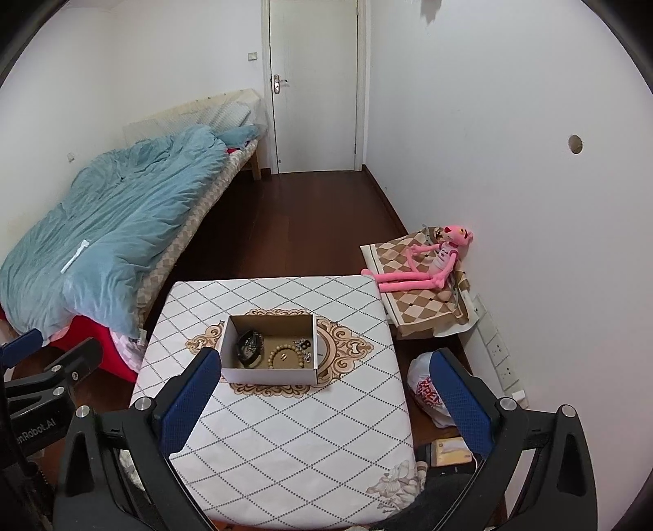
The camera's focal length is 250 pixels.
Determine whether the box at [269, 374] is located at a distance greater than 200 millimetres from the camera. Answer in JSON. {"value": true}
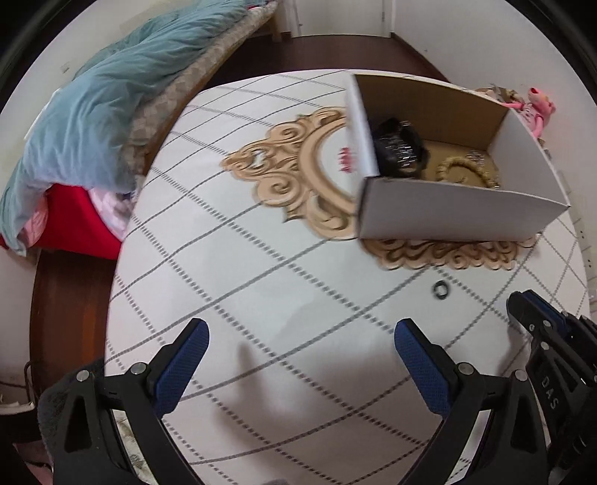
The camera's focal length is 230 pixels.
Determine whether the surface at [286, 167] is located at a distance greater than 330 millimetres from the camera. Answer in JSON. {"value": false}
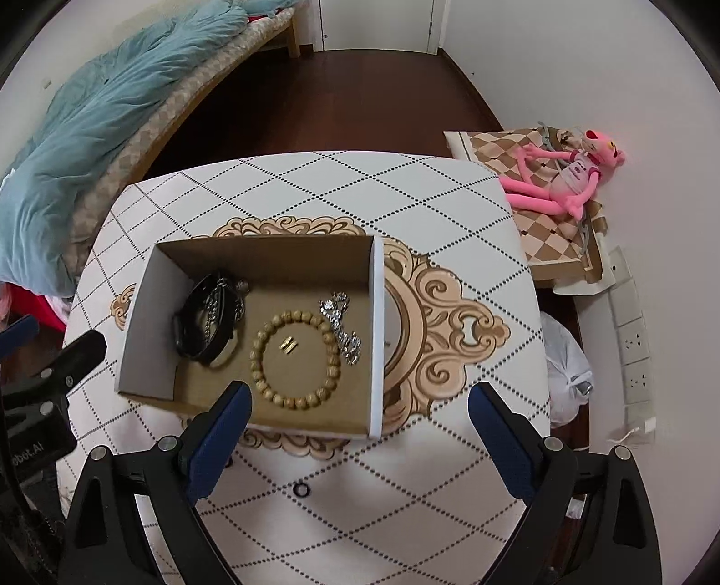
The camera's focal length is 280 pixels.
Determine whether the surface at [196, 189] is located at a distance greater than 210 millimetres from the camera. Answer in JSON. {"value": true}
